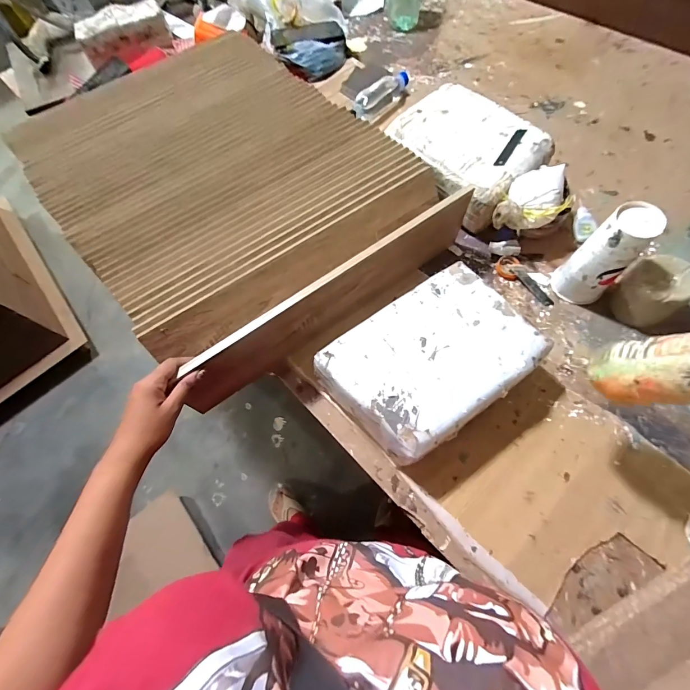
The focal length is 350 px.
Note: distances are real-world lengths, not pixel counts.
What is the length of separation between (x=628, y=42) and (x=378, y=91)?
2.051 ft

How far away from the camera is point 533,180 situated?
1.996ft

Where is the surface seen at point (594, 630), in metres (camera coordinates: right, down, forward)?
(0.294, 0.337, 0.413)

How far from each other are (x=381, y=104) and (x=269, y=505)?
1.30 meters

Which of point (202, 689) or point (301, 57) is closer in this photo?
point (202, 689)

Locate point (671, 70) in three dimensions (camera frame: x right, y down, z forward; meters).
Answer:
(0.720, -0.604, 0.772)

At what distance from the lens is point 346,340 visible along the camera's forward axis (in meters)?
0.50

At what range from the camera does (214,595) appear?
20.8 cm

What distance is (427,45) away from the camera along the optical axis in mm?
933

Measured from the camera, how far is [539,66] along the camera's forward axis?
2.787ft

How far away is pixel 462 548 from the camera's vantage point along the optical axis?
477 mm

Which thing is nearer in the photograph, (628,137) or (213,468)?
(628,137)

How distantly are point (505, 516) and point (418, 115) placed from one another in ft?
2.39

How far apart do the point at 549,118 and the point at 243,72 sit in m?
0.69

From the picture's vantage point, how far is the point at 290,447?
1.39 metres

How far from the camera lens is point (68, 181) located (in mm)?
641

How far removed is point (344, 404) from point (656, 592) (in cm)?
44.3

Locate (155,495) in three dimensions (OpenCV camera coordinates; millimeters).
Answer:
(-790, 629, 1462)

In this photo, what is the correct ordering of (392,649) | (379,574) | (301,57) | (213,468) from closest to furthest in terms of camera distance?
(392,649) → (379,574) → (301,57) → (213,468)

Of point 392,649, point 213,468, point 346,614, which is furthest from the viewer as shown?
point 213,468

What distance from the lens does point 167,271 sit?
22.09 inches

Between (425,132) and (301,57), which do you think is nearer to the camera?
(425,132)

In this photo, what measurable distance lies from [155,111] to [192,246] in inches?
14.38
